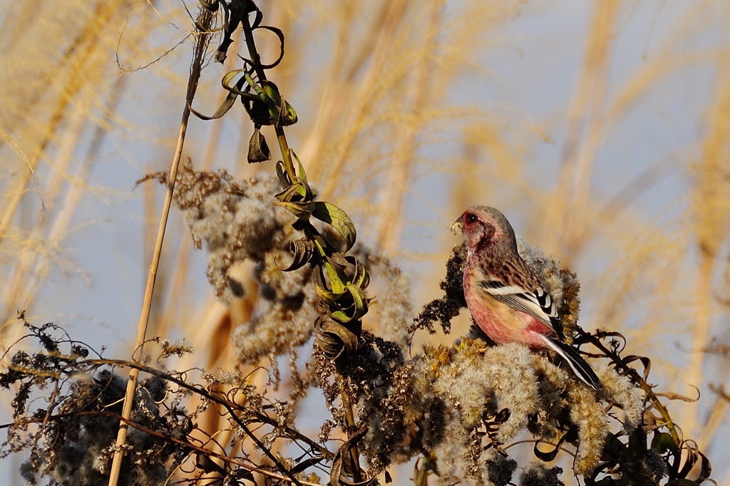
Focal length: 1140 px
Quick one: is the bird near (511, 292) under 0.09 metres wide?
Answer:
yes
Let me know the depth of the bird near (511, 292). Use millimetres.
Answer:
740 millimetres
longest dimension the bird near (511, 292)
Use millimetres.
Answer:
140 millimetres
